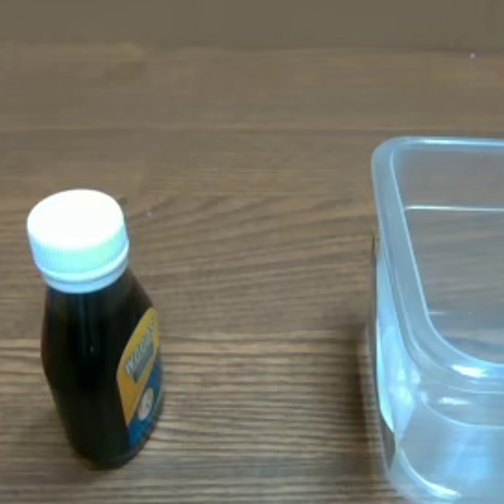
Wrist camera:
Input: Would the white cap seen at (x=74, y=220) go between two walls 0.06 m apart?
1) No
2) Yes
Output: 2) Yes
